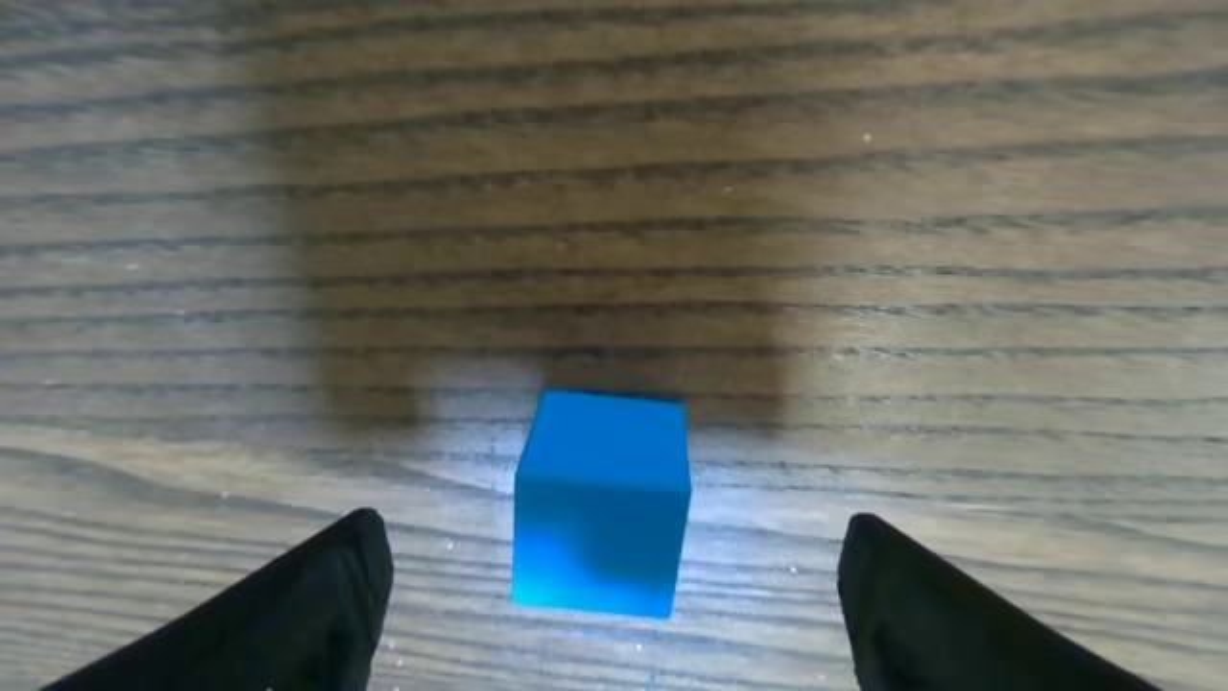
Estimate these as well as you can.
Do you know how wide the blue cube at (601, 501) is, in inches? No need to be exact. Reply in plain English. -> Edge to edge, the blue cube at (601, 501) spans 1 in.
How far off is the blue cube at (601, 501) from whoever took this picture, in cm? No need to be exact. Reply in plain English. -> The camera sees the blue cube at (601, 501) at a depth of 9 cm.
